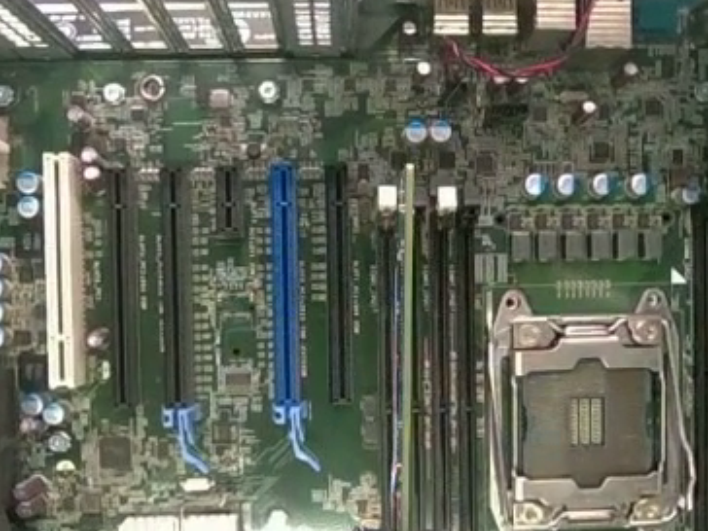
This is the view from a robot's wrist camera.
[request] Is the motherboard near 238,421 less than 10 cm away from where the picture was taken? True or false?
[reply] False
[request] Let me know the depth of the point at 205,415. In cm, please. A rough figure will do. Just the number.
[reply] 29
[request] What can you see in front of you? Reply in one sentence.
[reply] I see a green computer circuit board with several long expansion slots, a memory stick standing in its slot, and a metal-framed processor socket at the lower right.
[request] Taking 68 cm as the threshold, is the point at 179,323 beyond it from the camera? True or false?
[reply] False
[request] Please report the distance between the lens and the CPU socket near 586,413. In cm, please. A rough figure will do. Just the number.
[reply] 29
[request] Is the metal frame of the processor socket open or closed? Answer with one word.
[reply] Closed
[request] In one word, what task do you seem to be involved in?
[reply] Assembly
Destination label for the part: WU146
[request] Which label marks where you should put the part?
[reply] The part should go to the place labelled WU146.
